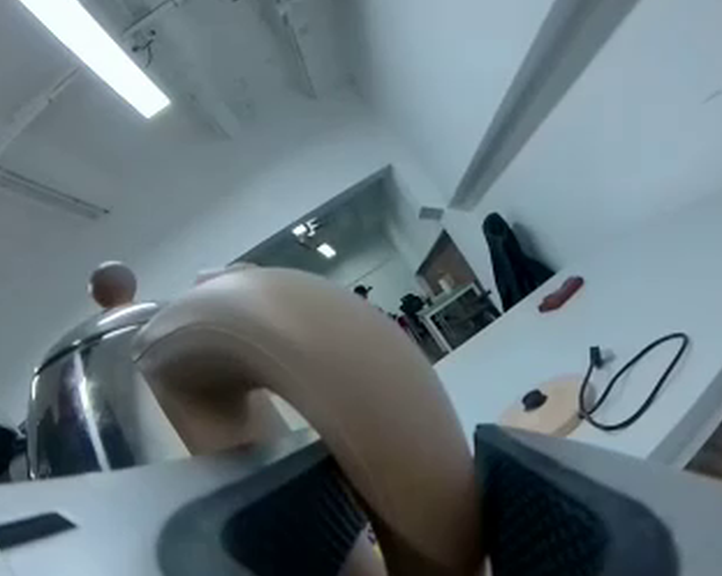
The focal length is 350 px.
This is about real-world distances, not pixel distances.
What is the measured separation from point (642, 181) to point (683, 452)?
114.4 centimetres

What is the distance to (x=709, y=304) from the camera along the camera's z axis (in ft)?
1.086

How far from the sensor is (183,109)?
276.0cm

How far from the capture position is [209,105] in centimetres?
258.9

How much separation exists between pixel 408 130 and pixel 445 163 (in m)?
0.525

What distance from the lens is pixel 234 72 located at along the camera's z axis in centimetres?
258.1

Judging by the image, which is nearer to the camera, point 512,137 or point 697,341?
point 697,341

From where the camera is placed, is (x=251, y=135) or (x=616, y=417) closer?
(x=616, y=417)

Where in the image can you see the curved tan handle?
[348,401]

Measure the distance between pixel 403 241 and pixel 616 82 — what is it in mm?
4984

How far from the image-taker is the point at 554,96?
112.5cm

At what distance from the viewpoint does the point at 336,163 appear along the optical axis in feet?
10.255

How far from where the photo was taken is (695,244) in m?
0.509

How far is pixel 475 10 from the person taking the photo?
101.6cm

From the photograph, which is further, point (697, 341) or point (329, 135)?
point (329, 135)

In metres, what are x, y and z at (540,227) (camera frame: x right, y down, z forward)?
(1.094, -0.359, 1.934)

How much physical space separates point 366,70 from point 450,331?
387.9cm

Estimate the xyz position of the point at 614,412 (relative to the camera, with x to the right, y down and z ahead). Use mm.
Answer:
(274, 147, 319)
